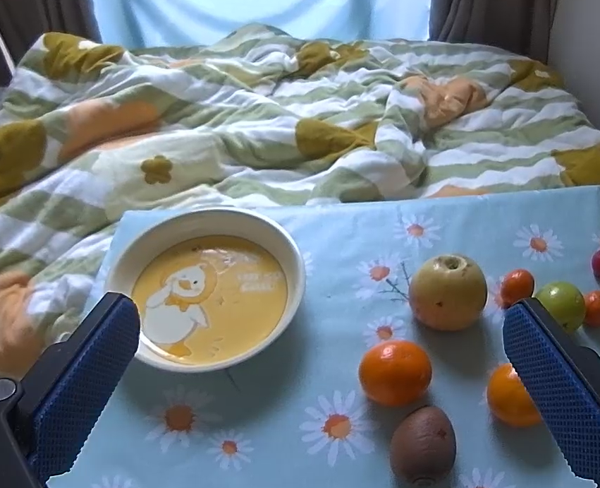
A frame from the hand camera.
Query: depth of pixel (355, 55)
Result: ~117.8 cm
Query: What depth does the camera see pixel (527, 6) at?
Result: ~124.7 cm
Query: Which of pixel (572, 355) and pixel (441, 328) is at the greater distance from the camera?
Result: Pixel (441, 328)
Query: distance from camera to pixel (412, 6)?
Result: ~145.8 cm
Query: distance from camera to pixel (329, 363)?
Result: ~37.9 cm
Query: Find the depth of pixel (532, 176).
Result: ~73.1 cm
